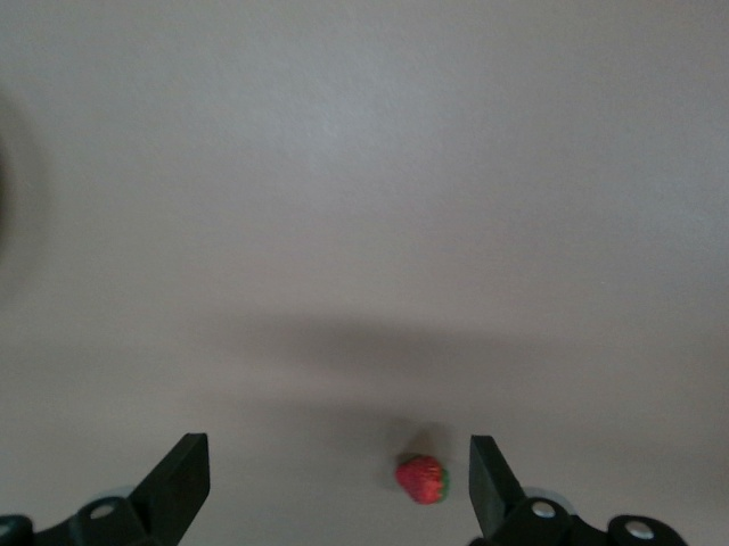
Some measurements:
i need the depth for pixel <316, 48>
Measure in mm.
~289 millimetres

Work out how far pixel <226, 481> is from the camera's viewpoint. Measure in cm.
~33.0 centimetres

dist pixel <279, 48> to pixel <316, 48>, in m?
~0.024 metres

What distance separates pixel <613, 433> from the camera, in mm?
~327 millimetres

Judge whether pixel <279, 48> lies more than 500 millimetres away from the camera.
No

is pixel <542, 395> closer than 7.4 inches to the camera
No

